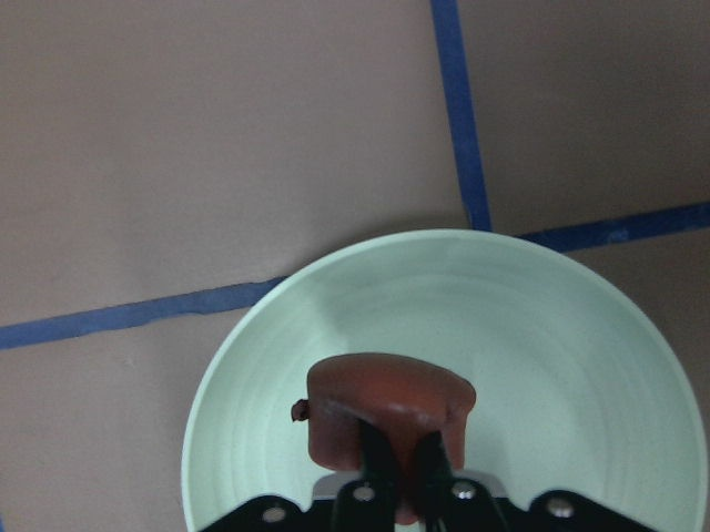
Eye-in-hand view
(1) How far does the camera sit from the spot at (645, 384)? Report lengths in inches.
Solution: About 8.0 inches
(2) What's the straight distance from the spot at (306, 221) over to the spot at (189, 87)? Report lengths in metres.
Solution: About 0.075 metres
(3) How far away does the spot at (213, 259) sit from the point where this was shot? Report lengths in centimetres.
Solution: About 22.6 centimetres
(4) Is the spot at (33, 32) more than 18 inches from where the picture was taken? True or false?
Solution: False
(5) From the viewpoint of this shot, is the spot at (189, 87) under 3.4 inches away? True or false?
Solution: False
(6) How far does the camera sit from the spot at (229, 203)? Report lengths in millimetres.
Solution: About 222 millimetres
